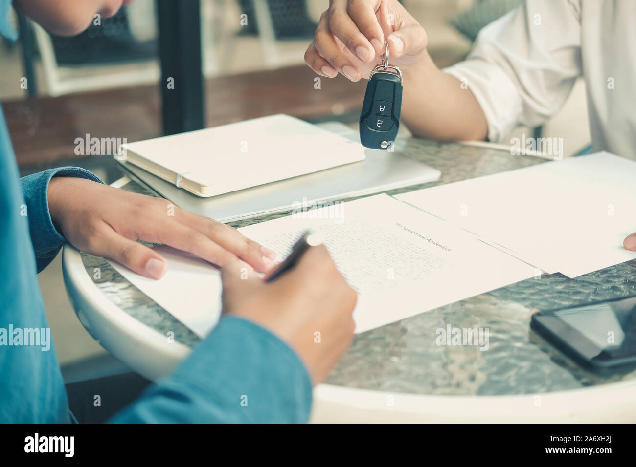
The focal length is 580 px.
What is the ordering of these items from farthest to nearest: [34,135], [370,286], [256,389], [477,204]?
1. [34,135]
2. [477,204]
3. [370,286]
4. [256,389]

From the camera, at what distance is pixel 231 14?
4.95m

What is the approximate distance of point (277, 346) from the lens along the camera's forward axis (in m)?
0.36

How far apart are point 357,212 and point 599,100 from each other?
65 centimetres

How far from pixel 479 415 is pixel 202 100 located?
4.52ft

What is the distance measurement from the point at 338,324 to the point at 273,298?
53 mm

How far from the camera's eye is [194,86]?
157 centimetres

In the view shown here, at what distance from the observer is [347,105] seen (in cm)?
200

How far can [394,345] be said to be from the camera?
45 centimetres

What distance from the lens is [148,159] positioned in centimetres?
77

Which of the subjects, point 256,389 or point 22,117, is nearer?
point 256,389

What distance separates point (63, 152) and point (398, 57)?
1.04 meters

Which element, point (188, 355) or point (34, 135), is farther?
point (34, 135)

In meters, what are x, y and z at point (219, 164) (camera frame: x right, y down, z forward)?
(-0.13, -0.09, 0.76)

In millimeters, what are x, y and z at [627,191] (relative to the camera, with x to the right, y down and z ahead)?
(398, -54, 742)

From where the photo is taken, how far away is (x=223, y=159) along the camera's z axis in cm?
78

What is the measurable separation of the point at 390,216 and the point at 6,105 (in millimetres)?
1739

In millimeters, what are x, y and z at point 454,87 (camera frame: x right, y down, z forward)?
(240, -257, 1011)

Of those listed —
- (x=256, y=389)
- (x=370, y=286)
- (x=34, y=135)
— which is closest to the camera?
(x=256, y=389)

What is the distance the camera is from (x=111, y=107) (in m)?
1.91

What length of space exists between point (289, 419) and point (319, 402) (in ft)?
0.14

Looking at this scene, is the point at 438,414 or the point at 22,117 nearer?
the point at 438,414
